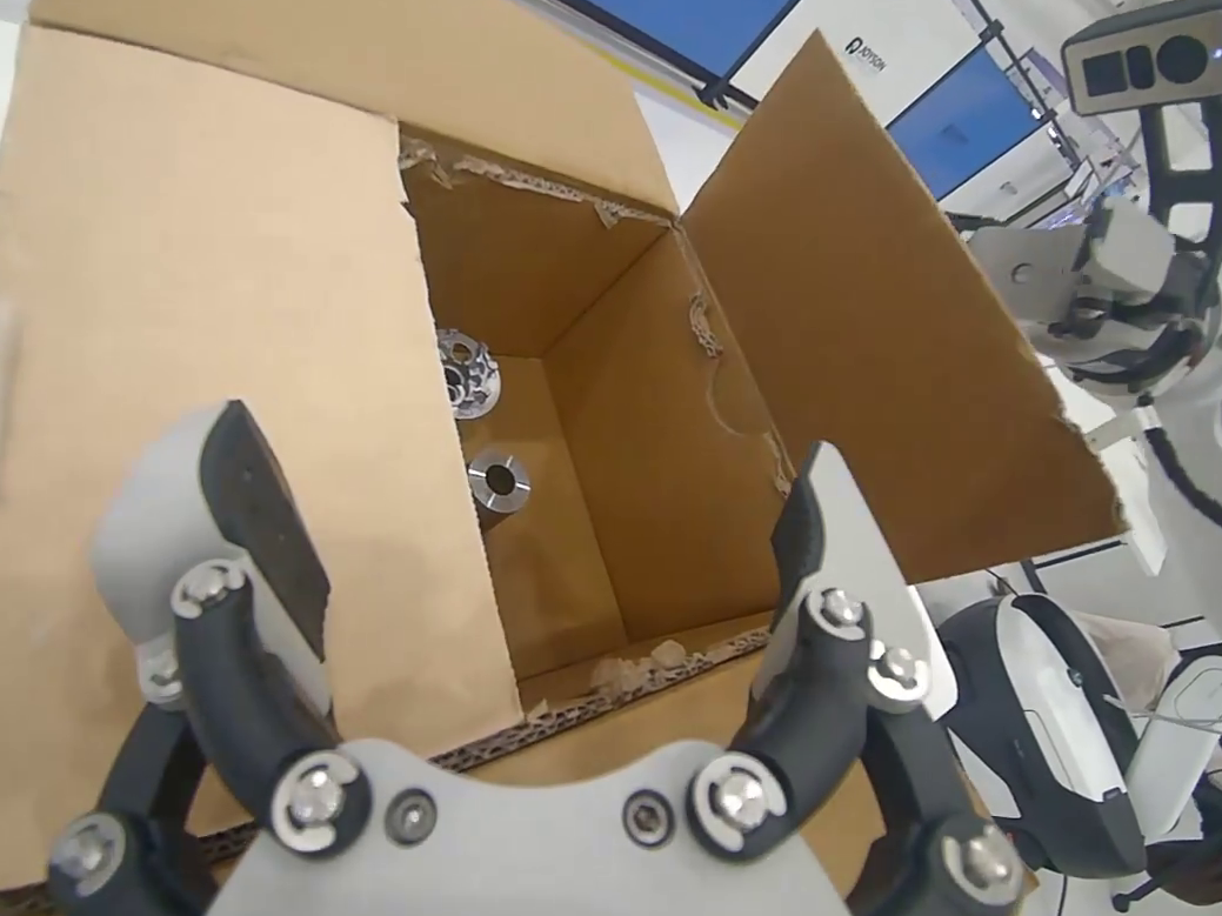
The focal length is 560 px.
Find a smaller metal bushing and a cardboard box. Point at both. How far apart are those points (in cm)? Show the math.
Smaller metal bushing: pixel (499, 480), depth ≈ 34.2 cm
Cardboard box: pixel (238, 71), depth ≈ 19.6 cm
Gap across the image ≈ 18.4 cm
Depth gap = 34.2 - 19.6 = 14.6 cm
Total distance = √(gap across the image² + depth gap²) = √(18.4² + 14.6²) = 23.5 cm
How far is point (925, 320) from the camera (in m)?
0.229
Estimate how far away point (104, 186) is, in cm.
15.0
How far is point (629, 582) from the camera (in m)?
0.372
